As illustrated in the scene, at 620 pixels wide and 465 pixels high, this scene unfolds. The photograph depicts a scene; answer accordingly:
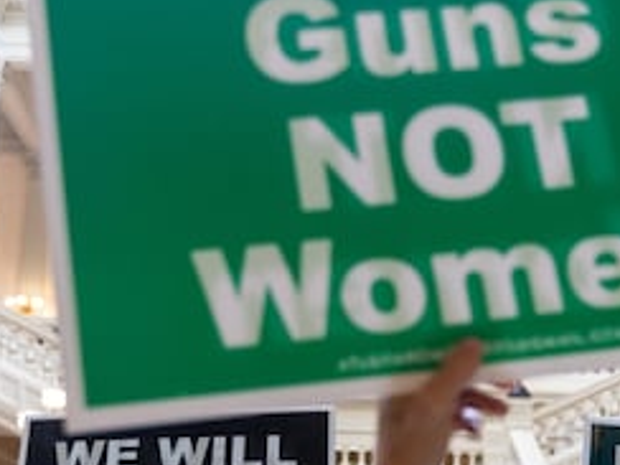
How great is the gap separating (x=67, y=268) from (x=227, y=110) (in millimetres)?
255

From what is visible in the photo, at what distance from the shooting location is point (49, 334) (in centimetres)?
1692

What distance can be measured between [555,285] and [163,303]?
1.38 ft

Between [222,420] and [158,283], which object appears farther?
[222,420]

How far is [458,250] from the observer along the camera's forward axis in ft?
5.19

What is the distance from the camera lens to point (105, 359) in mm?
1513

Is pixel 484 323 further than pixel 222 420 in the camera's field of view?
No

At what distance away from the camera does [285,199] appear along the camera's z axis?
160 centimetres

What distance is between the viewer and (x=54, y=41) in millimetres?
1636

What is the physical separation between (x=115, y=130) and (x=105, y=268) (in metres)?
0.16

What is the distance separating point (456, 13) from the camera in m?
1.71

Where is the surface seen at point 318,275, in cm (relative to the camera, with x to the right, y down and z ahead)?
(1, 5, 157)

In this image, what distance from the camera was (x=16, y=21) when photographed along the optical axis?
20084 millimetres

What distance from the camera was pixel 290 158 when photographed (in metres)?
1.62

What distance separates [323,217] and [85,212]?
0.83 feet

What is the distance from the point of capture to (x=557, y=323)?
61.7 inches

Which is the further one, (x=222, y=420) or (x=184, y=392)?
(x=222, y=420)

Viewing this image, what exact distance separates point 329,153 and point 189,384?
30 centimetres

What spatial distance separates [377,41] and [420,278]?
0.29 metres

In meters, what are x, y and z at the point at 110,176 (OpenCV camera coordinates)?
(-0.21, -0.06, 1.59)

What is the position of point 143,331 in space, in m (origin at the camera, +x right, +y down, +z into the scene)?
(-0.17, 0.10, 1.53)
